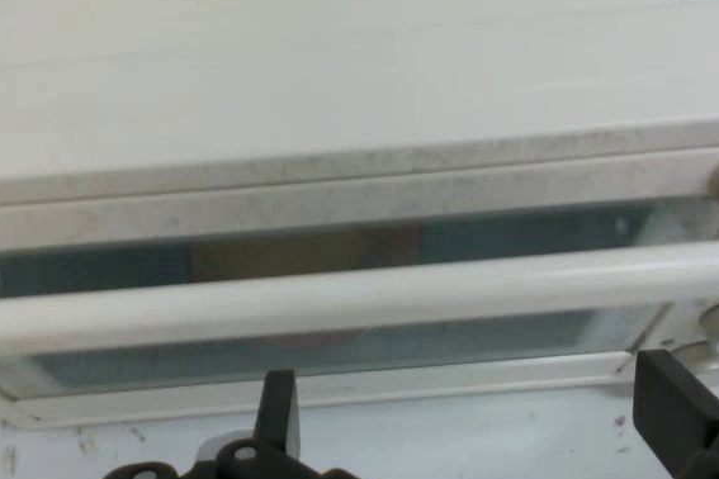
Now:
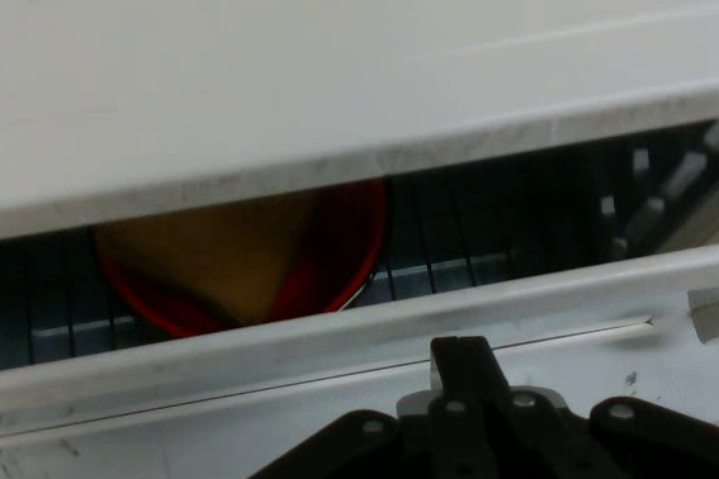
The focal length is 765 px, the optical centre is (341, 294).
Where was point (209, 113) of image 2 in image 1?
[314, 121]
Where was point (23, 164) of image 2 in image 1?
[197, 142]
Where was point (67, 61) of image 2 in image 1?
[229, 86]
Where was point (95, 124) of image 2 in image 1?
[243, 123]
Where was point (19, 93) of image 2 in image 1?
[198, 102]
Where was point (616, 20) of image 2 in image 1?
[577, 85]
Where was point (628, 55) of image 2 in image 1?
[582, 105]
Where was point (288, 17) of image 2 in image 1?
[368, 69]
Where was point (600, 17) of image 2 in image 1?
[566, 82]
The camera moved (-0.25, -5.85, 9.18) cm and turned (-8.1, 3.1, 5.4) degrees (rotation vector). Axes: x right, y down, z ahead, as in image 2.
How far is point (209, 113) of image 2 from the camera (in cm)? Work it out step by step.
Match in image 1: (314, 121)
Lens distortion: small
With the camera's turn undone = (314, 121) rotated by (8.1, -3.1, -5.4) degrees = (248, 7)
Shift in y = 7 - 113 = -106 px
Pixels from centre = 7 - 294 = -287 px
Depth = (focal length * move down - pixels from centre * move ahead) / shift = (765 * (-5.85) - (-287) * 9.18) / (-106) = (-4475.25 - (-2634.66)) / (-106) = -1840.59 / (-106) = 17.4 cm
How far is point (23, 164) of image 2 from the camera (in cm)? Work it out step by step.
Match in image 1: (197, 142)
Lens distortion: small
With the camera's turn undone = (197, 142) rotated by (8.1, -3.1, -5.4) degrees = (128, 40)
Shift in y = 40 - 164 = -124 px
Pixels from centre = 40 - 294 = -254 px
Depth = (focal length * move down - pixels from centre * move ahead) / shift = (765 * (-5.85) - (-254) * 9.18) / (-124) = (-4475.25 - (-2331.72)) / (-124) = -2143.53 / (-124) = 17.3 cm
